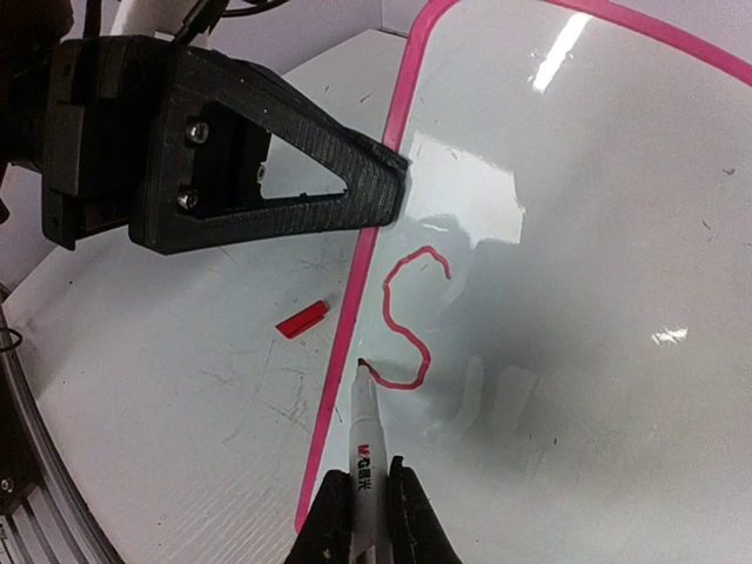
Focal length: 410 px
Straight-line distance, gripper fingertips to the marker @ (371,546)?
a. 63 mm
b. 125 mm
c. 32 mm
c
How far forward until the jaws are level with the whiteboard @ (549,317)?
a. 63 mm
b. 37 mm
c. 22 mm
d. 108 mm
b
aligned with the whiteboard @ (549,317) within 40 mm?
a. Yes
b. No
b
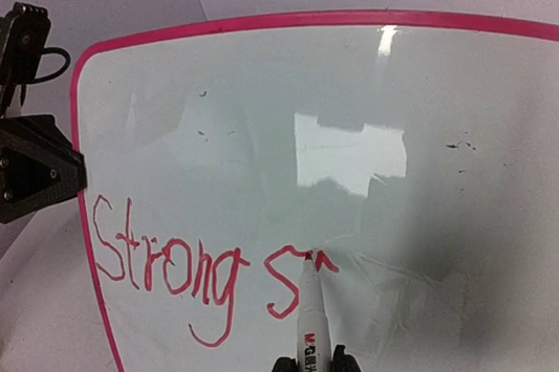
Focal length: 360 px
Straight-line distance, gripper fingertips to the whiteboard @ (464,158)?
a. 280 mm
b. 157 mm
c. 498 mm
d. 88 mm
d
